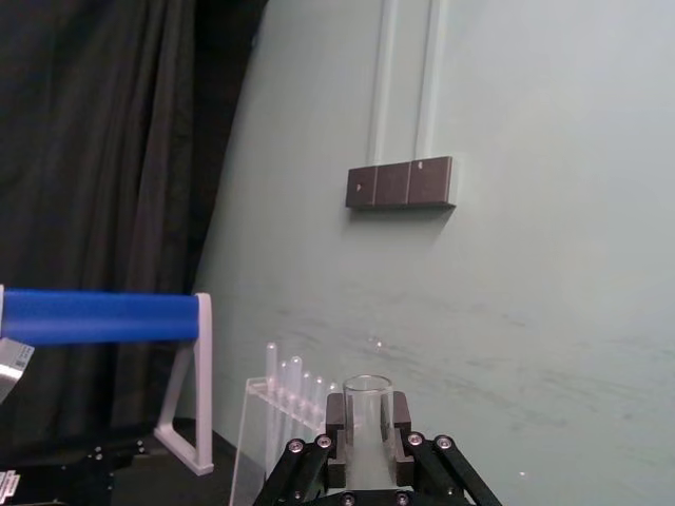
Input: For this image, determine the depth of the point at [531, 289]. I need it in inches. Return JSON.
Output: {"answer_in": 26.2}
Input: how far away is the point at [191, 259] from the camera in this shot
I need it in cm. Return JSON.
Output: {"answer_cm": 123.7}
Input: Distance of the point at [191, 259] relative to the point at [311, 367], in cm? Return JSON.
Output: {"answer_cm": 50.5}
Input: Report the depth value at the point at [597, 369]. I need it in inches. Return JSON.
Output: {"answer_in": 23.2}
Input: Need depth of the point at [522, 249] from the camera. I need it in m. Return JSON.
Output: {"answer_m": 0.681}
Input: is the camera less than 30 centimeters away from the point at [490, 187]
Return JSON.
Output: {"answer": false}
